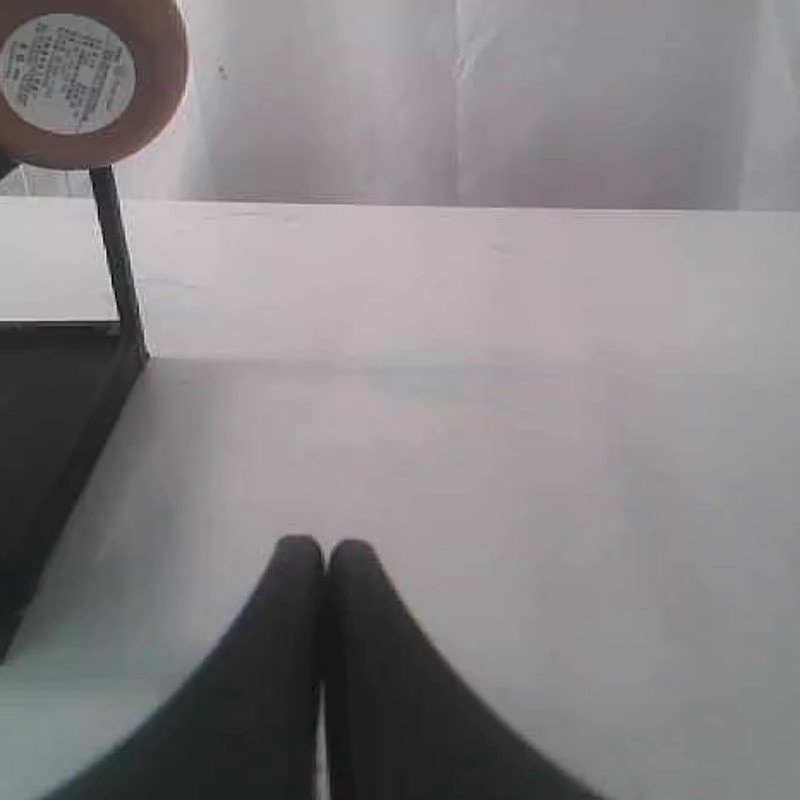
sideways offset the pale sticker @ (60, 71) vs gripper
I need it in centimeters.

Left by 8.6 cm

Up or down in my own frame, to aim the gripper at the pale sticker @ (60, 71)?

Up

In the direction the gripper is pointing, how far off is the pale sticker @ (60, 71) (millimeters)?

204 mm

